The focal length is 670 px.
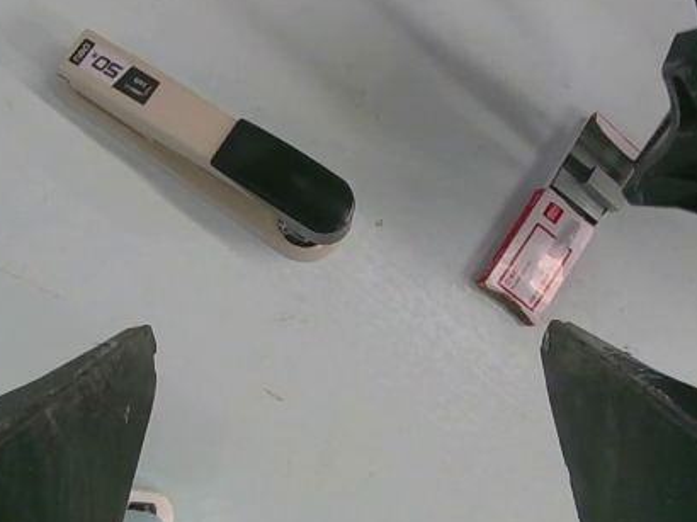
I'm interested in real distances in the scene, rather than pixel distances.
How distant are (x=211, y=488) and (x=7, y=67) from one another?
0.224m

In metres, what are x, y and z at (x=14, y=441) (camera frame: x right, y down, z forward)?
(-0.046, 0.025, 0.091)

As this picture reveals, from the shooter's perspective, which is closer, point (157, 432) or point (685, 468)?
point (685, 468)

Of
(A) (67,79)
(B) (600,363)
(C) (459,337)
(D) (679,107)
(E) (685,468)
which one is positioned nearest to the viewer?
(E) (685,468)

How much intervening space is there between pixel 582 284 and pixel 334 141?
16.6cm

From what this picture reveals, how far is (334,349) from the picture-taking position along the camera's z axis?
1.129 feet

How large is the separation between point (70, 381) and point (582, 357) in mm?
97

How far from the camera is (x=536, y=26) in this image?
0.388 meters

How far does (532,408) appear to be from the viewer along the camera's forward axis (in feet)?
1.216

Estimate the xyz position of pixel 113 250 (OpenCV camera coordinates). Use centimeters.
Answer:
(-11.3, -0.5, 32.1)

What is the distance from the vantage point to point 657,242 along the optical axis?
15.77 inches

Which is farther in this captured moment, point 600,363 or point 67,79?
point 67,79

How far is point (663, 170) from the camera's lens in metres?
0.316

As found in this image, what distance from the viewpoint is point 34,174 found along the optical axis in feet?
1.032

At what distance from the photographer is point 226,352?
1.083 ft

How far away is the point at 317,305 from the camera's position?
0.343 meters

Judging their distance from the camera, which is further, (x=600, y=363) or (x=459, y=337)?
(x=459, y=337)

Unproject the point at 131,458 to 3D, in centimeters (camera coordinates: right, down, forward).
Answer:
(-4.4, 4.0, 13.6)

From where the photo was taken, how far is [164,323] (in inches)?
12.75

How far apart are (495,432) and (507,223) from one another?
0.117 metres

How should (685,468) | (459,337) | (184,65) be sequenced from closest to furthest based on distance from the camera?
(685,468) → (184,65) → (459,337)

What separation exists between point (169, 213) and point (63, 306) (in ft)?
0.216

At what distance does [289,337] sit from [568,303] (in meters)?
0.164
